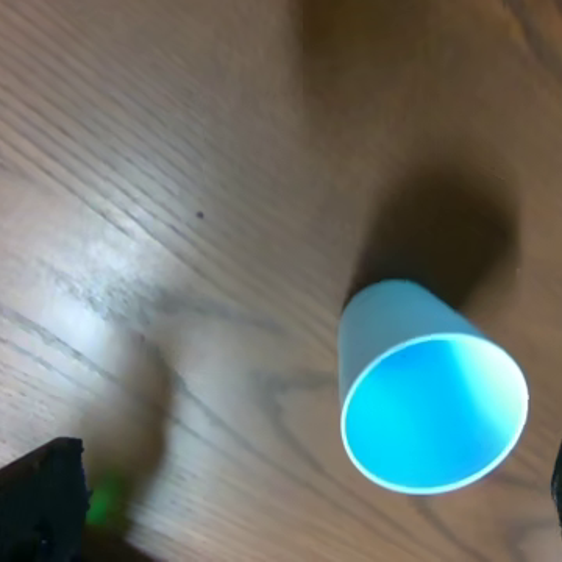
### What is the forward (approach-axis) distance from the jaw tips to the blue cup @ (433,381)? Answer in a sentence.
For the fingertips to be even with the blue cup @ (433,381), the arm must advance 5.7 in.

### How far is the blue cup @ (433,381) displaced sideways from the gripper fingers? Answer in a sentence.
The lateral shift required before the jaws line up with the blue cup @ (433,381) is 2.6 in right.

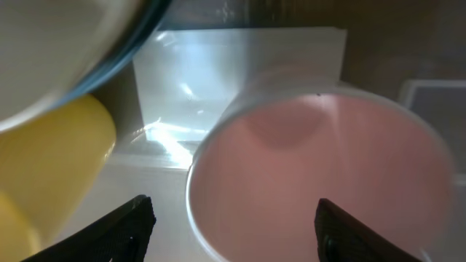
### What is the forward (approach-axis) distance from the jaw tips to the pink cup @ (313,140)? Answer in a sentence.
For the fingertips to be even with the pink cup @ (313,140), the arm must advance 2.5 in.

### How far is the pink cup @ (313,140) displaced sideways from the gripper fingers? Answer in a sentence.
The lateral shift required before the jaws line up with the pink cup @ (313,140) is 2.1 in right.

